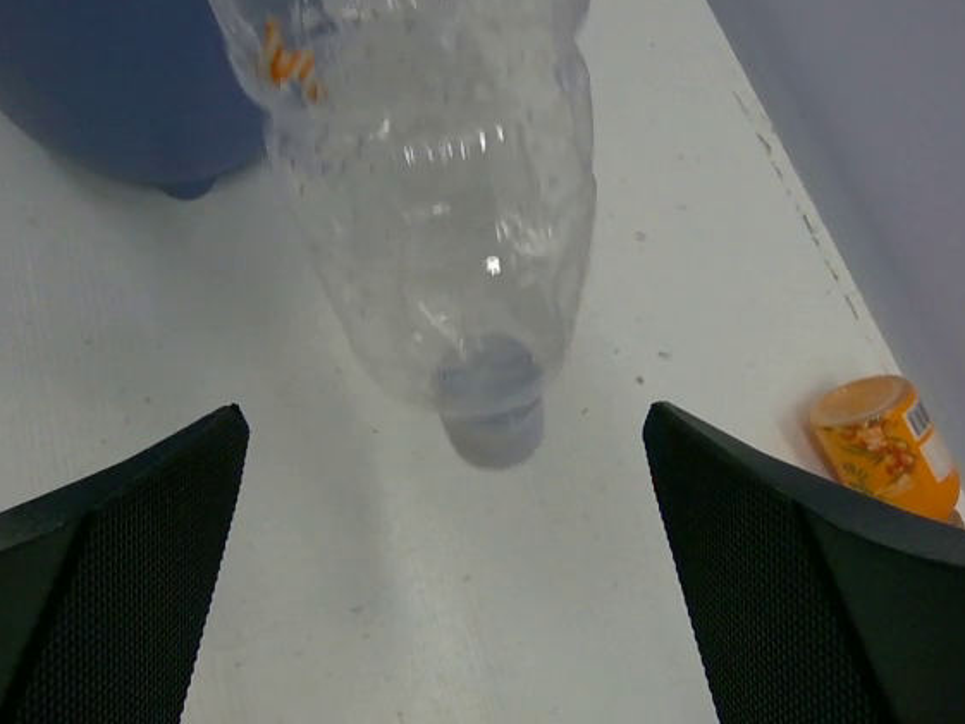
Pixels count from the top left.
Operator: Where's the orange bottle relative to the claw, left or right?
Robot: Right
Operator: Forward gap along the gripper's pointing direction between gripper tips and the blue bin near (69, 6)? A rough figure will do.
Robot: ~17 cm
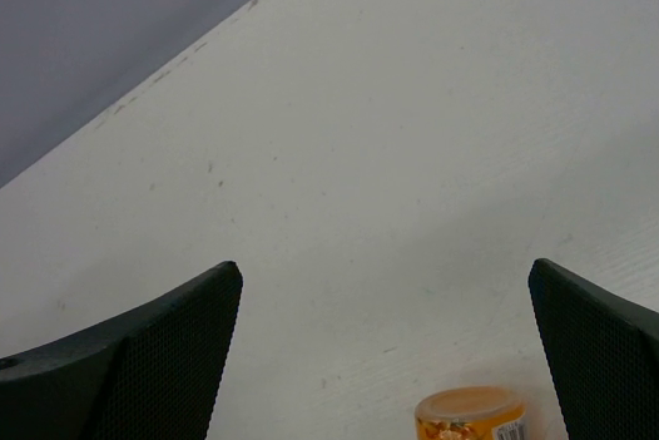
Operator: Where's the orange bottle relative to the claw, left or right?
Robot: Right
